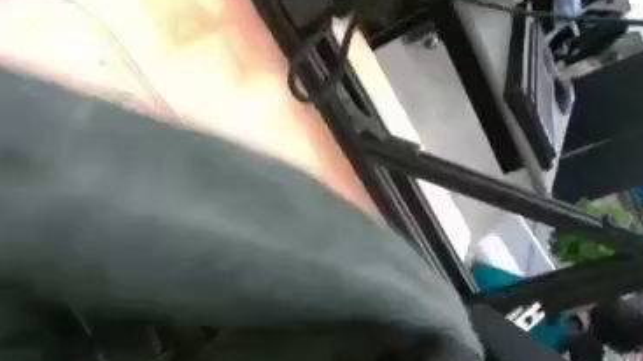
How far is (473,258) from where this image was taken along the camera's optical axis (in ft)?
2.289

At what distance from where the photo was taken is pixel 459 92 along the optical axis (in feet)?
3.019

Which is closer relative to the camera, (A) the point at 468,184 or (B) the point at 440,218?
(A) the point at 468,184

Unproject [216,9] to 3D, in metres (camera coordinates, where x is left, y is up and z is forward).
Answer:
(0.080, 0.133, 0.472)

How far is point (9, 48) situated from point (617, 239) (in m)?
0.489

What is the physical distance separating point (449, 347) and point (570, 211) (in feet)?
1.620

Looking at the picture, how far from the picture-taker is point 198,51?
43.9cm

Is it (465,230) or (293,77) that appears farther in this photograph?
(465,230)

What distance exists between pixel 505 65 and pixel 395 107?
359mm

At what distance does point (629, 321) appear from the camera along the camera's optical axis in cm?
142.1

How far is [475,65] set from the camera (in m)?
0.881

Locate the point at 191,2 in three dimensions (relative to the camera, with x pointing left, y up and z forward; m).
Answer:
(0.094, 0.132, 0.451)

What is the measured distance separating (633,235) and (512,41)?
1.947ft

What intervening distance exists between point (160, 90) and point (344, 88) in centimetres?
21.6

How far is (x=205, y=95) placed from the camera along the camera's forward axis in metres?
0.427

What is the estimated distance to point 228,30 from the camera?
477 millimetres

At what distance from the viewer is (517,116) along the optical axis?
880 millimetres

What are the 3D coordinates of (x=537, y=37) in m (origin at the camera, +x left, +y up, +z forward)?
(-0.424, 0.280, 1.093)

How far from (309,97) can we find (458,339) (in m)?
0.469

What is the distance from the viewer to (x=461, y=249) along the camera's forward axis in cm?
67.7
